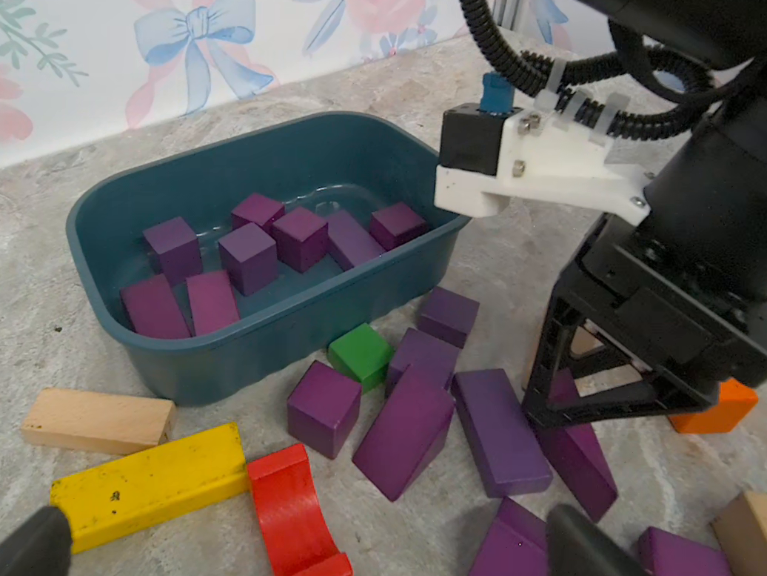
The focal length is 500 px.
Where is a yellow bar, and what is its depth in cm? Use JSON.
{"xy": [174, 479], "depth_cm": 23.4}
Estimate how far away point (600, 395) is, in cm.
20.8
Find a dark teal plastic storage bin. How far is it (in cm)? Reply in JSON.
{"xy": [332, 161], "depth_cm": 41.6}
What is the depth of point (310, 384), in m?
0.257
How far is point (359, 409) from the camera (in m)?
0.277
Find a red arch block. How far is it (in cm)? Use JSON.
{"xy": [312, 568], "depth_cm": 19.5}
